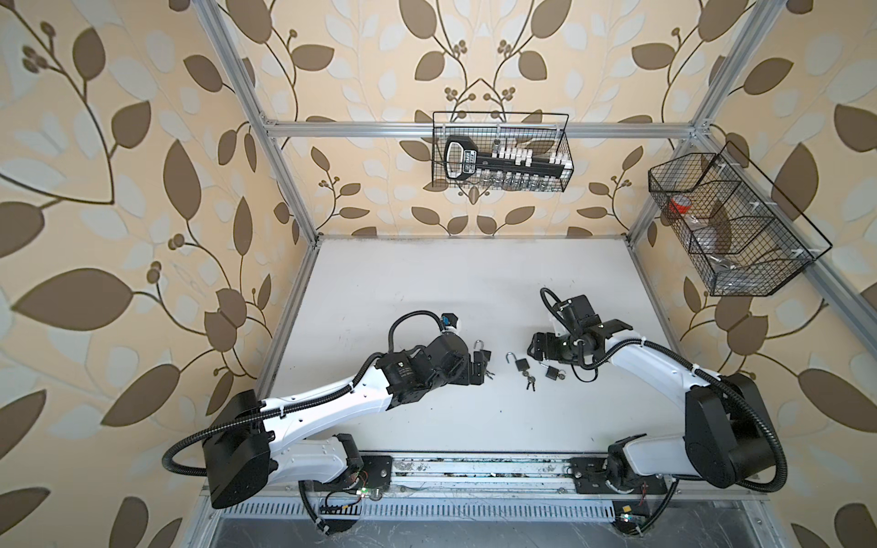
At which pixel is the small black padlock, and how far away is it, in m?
(522, 364), 0.916 m
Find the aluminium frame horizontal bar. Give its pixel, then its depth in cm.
(273, 129), 92.9 cm
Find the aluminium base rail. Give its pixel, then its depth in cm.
(423, 488), 73.9 cm
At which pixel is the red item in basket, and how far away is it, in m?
(679, 204), 0.896 m
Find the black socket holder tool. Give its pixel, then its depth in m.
(514, 167), 0.833 m
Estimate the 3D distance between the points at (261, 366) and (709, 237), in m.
1.24
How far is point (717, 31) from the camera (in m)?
0.77
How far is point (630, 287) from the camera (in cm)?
110.0
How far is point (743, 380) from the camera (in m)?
0.45
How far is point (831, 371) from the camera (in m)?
0.61
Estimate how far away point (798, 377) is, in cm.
66.9
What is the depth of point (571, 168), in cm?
84.8
